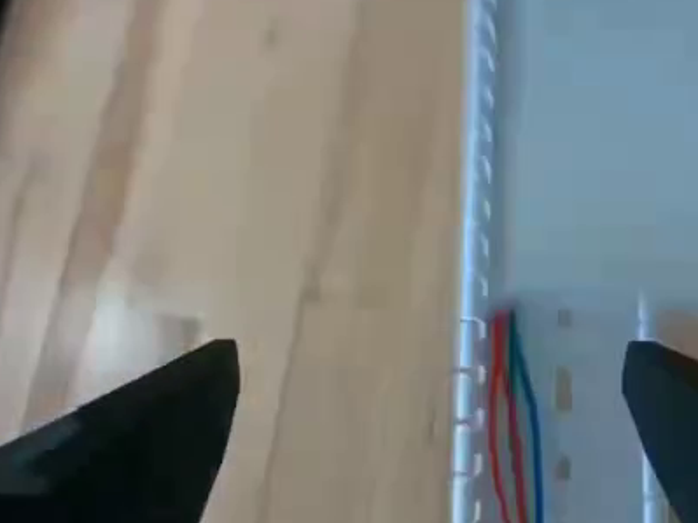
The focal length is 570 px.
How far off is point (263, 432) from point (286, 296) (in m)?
0.059

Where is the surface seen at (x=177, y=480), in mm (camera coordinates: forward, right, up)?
(83, -25, -32)

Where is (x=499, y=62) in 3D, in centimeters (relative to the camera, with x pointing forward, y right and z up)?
(23.3, 6.3, 8.3)

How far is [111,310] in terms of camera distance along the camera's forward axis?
28.8 cm

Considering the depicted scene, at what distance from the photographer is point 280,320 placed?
24.9cm

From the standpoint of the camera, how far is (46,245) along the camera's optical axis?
0.316 metres

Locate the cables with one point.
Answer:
(504, 445)

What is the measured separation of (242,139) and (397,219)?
9.3 centimetres

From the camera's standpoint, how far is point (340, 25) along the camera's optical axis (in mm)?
267

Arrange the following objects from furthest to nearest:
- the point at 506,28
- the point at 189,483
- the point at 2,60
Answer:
the point at 2,60, the point at 506,28, the point at 189,483

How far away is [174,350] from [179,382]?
0.630ft

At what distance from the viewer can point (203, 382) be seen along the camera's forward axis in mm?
90

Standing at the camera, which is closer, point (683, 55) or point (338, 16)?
point (683, 55)

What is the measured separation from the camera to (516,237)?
0.217 meters

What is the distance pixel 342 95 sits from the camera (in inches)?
10.17

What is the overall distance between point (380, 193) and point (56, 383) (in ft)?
0.629

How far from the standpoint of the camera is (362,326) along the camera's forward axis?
0.767 feet

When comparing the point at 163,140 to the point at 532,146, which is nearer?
the point at 532,146
